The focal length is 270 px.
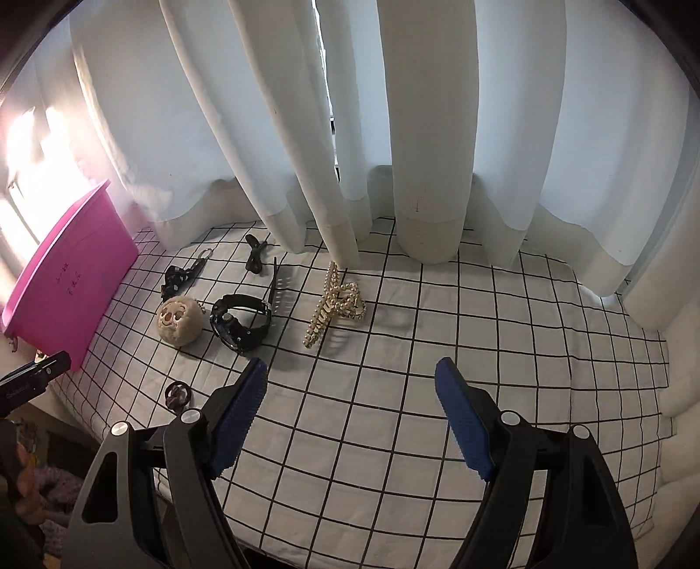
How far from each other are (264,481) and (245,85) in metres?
0.408

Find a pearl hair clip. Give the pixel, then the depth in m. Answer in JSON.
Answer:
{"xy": [337, 302], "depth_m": 0.276}

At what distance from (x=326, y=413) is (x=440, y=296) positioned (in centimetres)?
18.0

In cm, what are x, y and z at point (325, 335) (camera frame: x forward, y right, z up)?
(28.9, -2.8, -4.0)

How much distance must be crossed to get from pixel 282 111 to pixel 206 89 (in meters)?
0.103

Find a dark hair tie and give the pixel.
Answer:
(176,392)

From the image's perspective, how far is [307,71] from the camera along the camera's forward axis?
17.0 cm

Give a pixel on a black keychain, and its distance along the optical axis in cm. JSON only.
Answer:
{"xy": [182, 276], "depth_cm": 35.0}

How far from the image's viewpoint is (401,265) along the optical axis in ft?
1.096

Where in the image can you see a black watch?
[241, 322]

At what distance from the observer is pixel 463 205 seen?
265mm

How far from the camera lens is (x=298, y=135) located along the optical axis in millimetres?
202

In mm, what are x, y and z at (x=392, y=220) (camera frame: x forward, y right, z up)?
(389, 62, 117)

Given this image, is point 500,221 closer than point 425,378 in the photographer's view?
No

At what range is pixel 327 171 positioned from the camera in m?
0.239

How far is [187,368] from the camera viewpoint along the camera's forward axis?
28.0cm

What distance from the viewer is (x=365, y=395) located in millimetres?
245

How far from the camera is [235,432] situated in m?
0.074

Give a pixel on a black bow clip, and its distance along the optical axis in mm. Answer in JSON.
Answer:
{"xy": [256, 256], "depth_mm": 363}

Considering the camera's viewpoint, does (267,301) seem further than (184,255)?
No

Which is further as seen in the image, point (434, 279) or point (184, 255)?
point (184, 255)

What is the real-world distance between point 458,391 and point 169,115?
48.2cm
